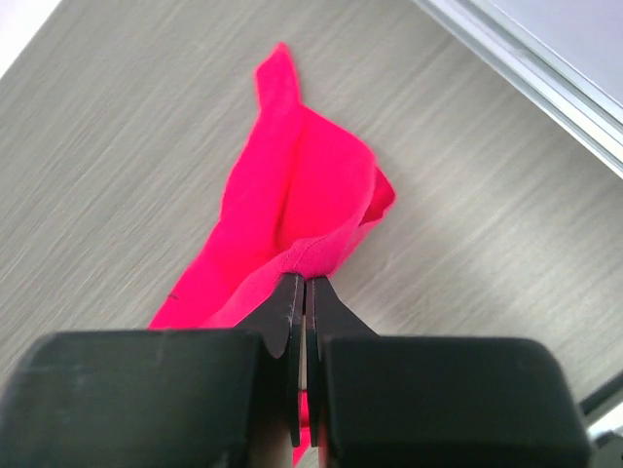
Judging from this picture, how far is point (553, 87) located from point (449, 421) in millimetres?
378

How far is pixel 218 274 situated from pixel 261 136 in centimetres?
14.2

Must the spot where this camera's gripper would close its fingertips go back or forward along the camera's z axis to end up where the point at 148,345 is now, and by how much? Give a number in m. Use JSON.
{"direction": "back", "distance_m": 0.115}

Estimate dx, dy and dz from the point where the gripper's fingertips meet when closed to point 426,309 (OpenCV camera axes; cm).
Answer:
(10.4, 5.0, 19.0)

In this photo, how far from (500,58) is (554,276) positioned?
19.4 centimetres

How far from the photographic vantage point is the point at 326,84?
1.238 feet

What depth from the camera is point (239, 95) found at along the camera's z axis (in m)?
0.403

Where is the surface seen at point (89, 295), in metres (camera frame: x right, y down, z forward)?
(-0.261, 0.073, 0.441)

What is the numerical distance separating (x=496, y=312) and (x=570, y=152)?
14.7 cm

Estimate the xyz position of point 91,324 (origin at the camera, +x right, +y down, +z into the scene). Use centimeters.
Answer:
(-25.6, 10.5, 43.8)

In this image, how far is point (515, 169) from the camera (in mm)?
327

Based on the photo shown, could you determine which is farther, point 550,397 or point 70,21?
point 70,21

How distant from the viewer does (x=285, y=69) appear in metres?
0.382

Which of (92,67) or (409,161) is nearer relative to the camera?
(409,161)

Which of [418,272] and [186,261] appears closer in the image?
[418,272]

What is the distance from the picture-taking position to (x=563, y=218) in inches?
12.39

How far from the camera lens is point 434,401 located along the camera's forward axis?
0.031m

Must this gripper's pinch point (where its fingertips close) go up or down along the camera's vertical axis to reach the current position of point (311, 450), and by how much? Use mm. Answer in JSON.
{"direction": "down", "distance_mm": 29}

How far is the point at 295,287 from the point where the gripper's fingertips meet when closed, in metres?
0.030

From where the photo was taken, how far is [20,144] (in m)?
0.484

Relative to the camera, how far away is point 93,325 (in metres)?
0.437

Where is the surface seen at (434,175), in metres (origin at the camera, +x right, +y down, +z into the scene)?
(0.110, -0.053, 0.344)

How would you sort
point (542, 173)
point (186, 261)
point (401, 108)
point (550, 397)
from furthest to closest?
point (186, 261), point (401, 108), point (542, 173), point (550, 397)

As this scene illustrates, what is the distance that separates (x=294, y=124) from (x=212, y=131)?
10.0cm

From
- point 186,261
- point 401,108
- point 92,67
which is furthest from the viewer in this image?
point 92,67

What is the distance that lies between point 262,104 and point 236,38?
9.1 centimetres

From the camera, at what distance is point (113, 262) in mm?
434
